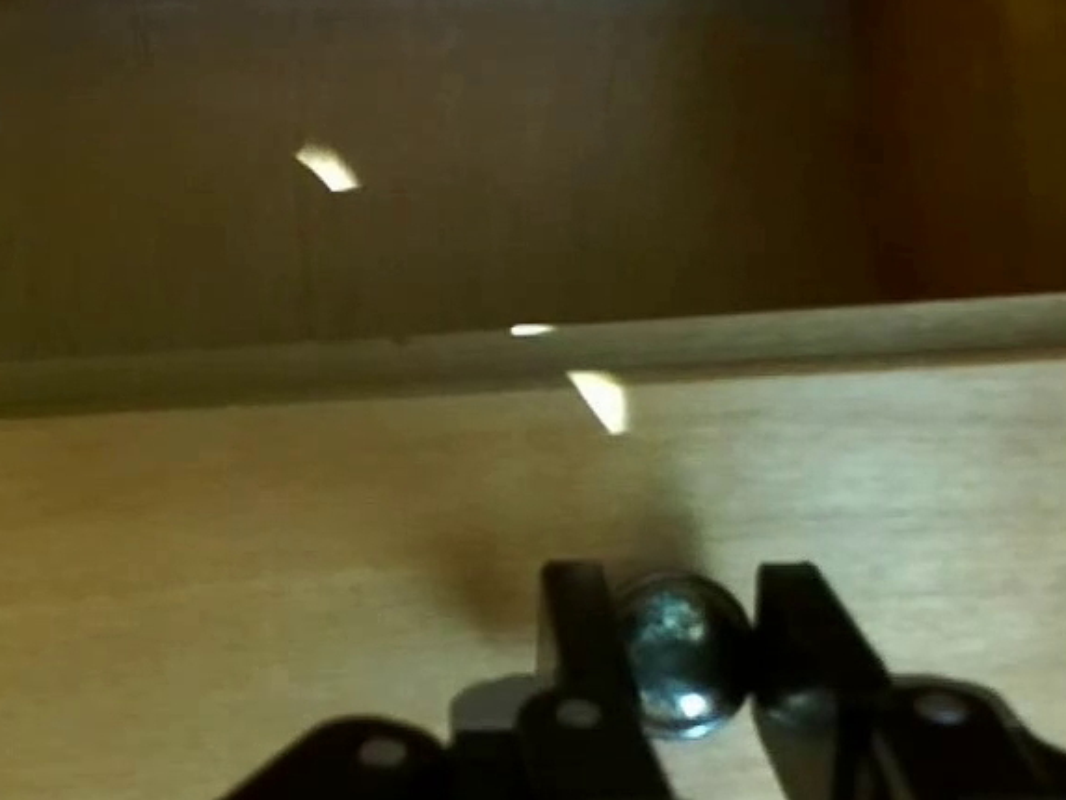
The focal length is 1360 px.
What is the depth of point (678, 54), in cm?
37.4
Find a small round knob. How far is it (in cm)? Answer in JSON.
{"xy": [683, 665], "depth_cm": 17.4}
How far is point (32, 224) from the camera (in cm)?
36.3
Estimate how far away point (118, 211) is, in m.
0.363
